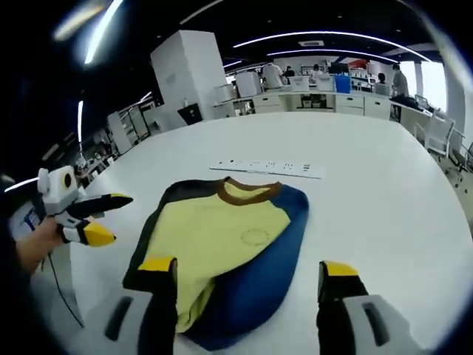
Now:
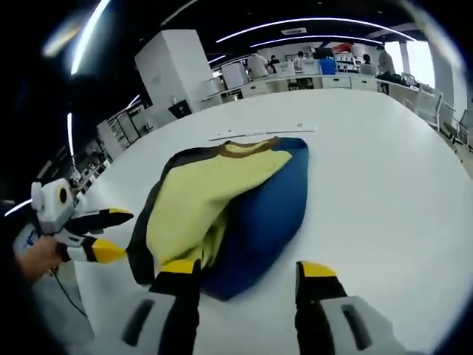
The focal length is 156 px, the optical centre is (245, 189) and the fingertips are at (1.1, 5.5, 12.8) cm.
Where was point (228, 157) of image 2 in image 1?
[225, 201]
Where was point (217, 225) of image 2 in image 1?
[205, 289]
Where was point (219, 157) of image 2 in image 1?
[217, 197]
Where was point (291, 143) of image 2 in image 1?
[292, 196]
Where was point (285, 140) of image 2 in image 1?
[287, 190]
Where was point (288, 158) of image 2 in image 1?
[285, 224]
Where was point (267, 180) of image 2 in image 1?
[260, 254]
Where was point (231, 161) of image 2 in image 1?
[228, 207]
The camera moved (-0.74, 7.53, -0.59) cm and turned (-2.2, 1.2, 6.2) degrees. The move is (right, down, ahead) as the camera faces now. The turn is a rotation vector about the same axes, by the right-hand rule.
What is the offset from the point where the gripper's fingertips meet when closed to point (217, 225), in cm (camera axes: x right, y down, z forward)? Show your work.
Match in image 1: (205, 289)
Lens distortion: too large to triangulate
Estimated depth: about 15.3 cm
Right of the camera: about -2.8 cm
Down from the camera: about 3.7 cm
From the fingertips = (right, down, depth) - fingertips = (-2.8, 3.7, 15.3) - (1.1, 5.5, 12.8) = (-3.9, -1.8, 2.5) cm
Between the fingers? no
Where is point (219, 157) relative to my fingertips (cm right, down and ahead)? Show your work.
Match in image 1: (217, 197)
Lens distortion: small
With the camera's turn undone = (217, 197) rotated by (2.2, -1.2, -6.2) degrees = (214, 194)
Disparity in y = 194 - 157 = 37 px
Pixels from centre = 194 - 189 = 5 px
Depth = (focal length * move down - pixels from centre * move ahead) / disparity = (156 * 7.53 - 5 * (-0.59)) / 37 = (1174.68 - (-2.95)) / 37 = 1177.63 / 37 = 31.8 cm
Right of the camera: about -5.2 cm
Down from the camera: about -6.7 cm
From the fingertips = (right, down, depth) - fingertips = (-5.2, -6.7, 31.8) - (1.1, 5.5, 12.8) = (-6.3, -12.2, 19.0) cm
Between the fingers? no
